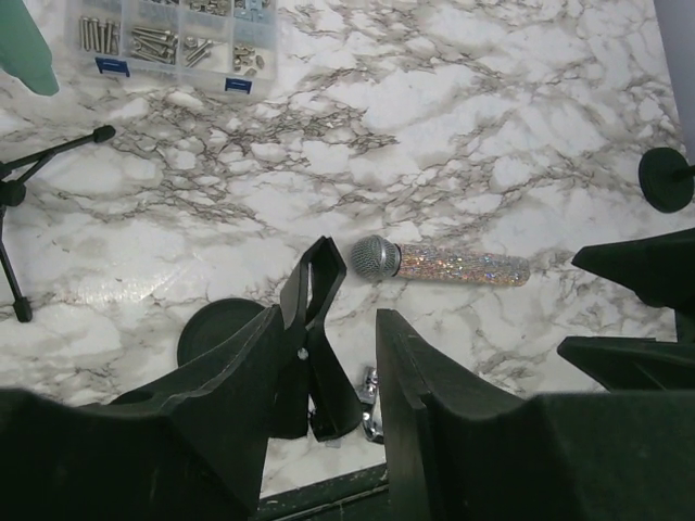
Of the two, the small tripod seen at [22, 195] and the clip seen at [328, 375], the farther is the small tripod.
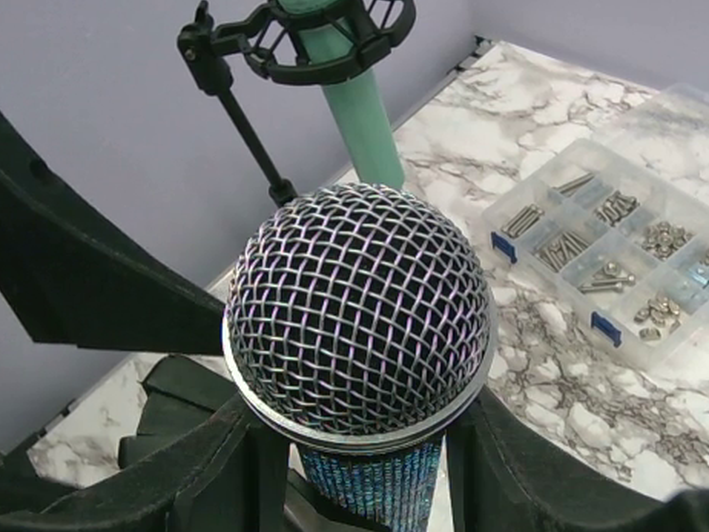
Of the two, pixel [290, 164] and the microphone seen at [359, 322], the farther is pixel [290, 164].
